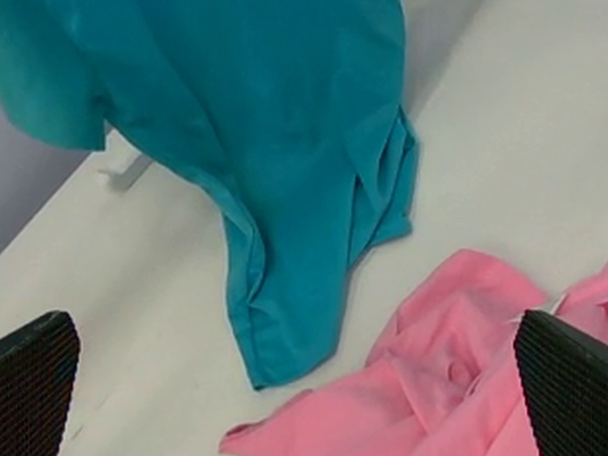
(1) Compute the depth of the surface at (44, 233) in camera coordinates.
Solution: 88.0 centimeters.
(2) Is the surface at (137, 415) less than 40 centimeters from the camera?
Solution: Nope.
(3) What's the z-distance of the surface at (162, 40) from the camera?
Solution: 68.5 centimeters.
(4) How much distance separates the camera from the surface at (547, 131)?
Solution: 69.8 centimeters.
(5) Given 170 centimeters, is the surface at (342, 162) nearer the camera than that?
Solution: Yep.
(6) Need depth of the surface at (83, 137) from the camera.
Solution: 66.4 centimeters.
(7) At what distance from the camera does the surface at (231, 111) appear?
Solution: 74.4 centimeters.
